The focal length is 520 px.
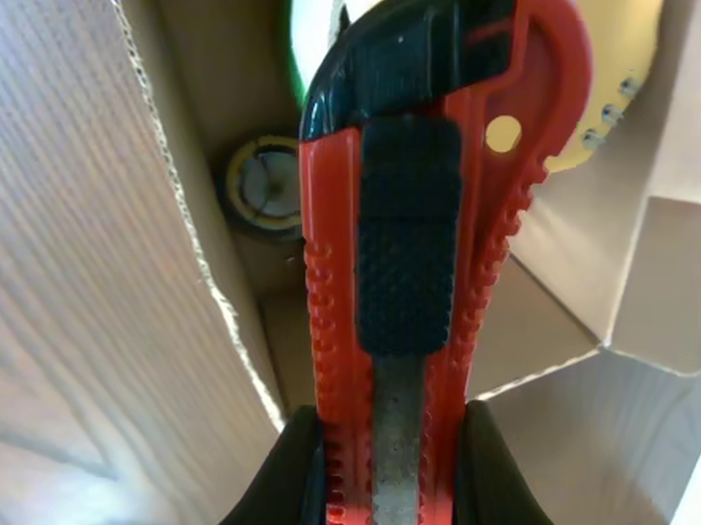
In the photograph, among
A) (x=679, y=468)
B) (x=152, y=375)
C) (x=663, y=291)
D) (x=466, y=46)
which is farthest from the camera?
(x=679, y=468)

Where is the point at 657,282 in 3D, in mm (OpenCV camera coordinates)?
(147, 9, 237)

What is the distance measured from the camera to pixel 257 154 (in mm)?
207

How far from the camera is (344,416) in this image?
0.264 feet

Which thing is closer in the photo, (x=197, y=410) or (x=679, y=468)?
(x=197, y=410)

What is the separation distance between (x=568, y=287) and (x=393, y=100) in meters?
0.182

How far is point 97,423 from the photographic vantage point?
0.280m

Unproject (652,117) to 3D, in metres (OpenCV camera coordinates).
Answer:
(0.091, -0.044, 0.149)

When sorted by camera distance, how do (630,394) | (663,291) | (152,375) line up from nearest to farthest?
(663,291) < (152,375) < (630,394)

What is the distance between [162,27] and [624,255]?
183 millimetres

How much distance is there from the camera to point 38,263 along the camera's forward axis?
0.220m

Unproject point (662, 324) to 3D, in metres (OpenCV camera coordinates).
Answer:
(0.137, 0.027, 0.218)

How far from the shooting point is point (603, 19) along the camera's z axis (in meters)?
0.127

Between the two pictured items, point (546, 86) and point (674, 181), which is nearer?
point (546, 86)

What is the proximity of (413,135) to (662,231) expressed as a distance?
25.4 cm

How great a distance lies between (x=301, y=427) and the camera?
84 mm

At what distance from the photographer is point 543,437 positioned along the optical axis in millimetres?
454

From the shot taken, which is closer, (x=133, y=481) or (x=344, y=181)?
(x=344, y=181)

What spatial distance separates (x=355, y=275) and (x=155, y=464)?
0.961 feet

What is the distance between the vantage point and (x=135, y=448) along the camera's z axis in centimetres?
30.0

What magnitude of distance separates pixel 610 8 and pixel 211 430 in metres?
0.289

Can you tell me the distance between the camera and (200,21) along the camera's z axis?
0.185 meters

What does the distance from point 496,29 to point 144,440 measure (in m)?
0.302
